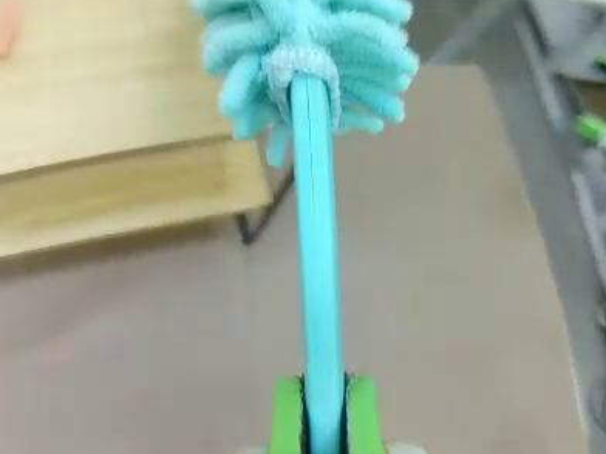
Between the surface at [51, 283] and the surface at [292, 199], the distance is 30.4cm.
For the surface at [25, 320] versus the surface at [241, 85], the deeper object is the surface at [25, 320].
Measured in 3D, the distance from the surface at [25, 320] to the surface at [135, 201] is 22.7cm.
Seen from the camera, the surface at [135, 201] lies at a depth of 46.2cm.
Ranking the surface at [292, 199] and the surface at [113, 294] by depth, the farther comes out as the surface at [292, 199].
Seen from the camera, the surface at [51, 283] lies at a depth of 57.9cm.
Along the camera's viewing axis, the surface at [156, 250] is 61.7cm out.
